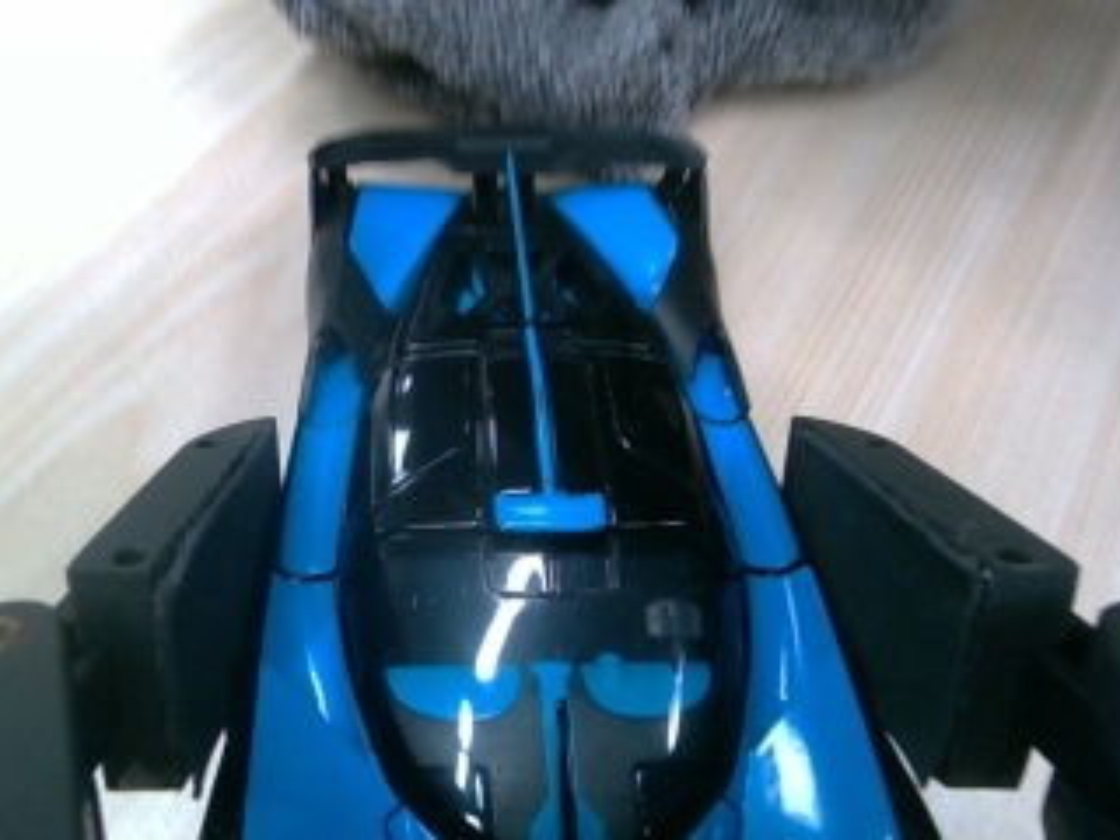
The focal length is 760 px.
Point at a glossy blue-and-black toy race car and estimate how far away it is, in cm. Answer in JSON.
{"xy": [523, 628], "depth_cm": 7.7}
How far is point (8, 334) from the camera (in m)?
0.148
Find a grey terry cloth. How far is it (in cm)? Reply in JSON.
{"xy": [512, 61], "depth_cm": 15.0}
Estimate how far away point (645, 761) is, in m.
0.072
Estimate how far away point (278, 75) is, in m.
0.180
